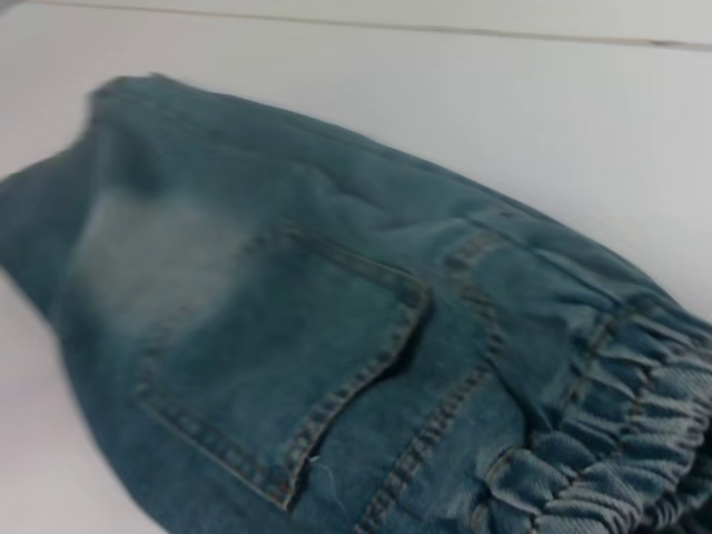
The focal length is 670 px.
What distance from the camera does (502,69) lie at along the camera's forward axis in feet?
1.228

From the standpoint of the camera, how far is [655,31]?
0.341 meters

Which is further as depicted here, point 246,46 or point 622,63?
point 246,46

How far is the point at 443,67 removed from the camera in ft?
1.304

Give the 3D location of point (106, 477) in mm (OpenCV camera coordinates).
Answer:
(-130, 106, 345)

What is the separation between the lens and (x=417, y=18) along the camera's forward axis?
43.2cm

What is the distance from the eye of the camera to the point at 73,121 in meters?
0.561

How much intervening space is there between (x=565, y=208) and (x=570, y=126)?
0.049m

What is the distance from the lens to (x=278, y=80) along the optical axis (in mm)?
465

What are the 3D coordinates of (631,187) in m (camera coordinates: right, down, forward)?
(0.119, -0.036, 0.301)

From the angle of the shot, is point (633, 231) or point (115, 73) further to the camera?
point (115, 73)

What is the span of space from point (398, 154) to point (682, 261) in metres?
0.158

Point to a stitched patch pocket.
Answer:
[284,356]

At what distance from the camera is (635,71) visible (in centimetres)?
33.3

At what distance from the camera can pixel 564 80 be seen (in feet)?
1.149

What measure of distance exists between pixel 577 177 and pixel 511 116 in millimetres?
57

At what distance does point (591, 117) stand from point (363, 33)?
18.3 centimetres

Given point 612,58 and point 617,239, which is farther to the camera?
point 612,58
